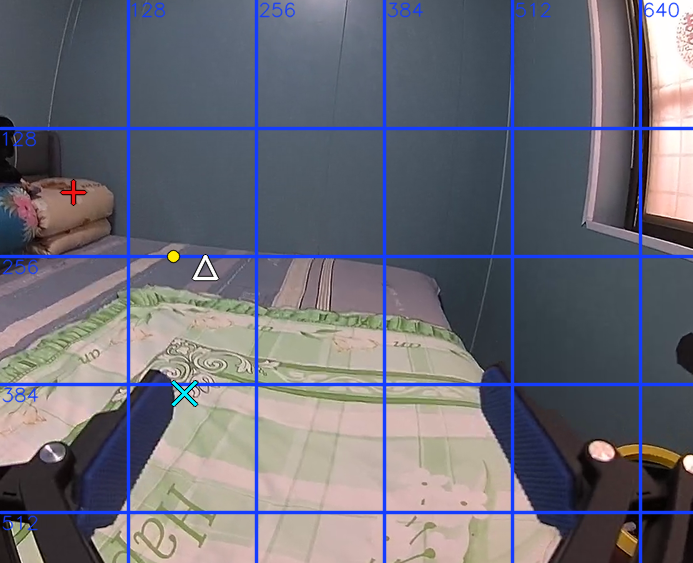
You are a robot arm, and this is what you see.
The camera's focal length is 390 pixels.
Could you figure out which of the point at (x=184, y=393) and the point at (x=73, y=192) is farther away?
point at (x=73, y=192)

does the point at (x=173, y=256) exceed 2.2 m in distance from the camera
nope

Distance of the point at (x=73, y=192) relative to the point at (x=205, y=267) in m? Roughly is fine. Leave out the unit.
0.83

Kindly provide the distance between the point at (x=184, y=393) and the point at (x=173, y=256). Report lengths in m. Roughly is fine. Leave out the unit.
1.17

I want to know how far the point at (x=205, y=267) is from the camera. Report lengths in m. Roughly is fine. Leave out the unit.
1.53

